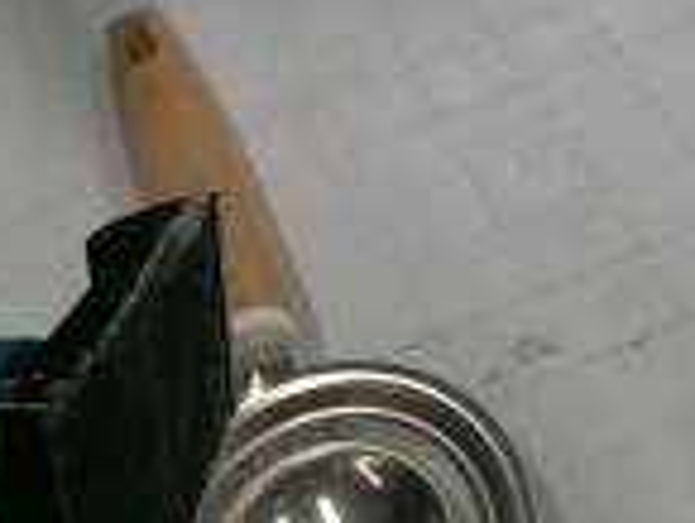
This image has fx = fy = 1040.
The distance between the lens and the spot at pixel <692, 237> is 217 millimeters.
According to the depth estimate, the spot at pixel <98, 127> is 280 millimeters from the camera.
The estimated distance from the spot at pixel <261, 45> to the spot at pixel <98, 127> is 48 millimeters.
